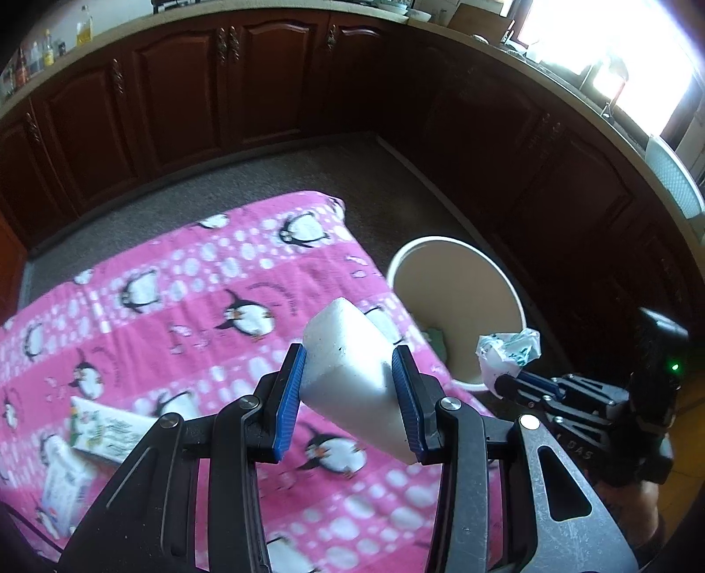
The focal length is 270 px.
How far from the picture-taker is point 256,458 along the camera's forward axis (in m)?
0.064

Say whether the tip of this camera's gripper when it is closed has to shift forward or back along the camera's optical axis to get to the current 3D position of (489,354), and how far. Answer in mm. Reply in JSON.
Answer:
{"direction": "forward", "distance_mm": 62}

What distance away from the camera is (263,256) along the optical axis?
270mm

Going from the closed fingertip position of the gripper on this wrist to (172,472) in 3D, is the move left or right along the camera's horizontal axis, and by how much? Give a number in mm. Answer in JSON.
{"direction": "left", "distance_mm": 45}

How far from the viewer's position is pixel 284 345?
229 millimetres

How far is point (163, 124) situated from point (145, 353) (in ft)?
3.394

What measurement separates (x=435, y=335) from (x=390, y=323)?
395mm

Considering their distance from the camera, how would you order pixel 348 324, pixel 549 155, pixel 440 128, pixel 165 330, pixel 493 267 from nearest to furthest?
1. pixel 348 324
2. pixel 165 330
3. pixel 493 267
4. pixel 549 155
5. pixel 440 128

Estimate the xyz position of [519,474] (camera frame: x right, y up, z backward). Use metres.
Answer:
(0.046, -0.050, -0.049)

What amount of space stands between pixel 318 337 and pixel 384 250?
3.079 ft

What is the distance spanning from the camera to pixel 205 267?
9.90 inches

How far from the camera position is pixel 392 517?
155 millimetres

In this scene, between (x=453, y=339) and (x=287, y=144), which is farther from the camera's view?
(x=287, y=144)

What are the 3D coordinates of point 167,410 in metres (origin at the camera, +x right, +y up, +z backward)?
(-0.154, -0.103, -0.176)

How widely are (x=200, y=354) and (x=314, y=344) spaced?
5.97 inches

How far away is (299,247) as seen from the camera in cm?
28.4

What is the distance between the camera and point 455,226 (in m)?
1.175

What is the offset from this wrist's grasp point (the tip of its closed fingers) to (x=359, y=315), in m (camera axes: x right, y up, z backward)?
(0.005, 0.022, -0.001)

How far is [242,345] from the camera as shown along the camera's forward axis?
22.1 cm

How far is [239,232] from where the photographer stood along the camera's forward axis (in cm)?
28.0

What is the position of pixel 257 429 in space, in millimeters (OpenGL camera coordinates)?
(-27, -42, -70)

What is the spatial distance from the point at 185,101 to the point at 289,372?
114.1cm

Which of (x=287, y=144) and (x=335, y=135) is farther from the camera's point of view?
(x=335, y=135)

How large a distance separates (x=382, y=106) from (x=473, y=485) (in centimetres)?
157.1

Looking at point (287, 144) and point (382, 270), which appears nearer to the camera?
point (382, 270)

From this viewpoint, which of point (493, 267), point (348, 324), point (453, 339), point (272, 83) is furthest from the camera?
point (272, 83)

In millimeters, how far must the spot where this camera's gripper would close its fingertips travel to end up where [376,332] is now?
19
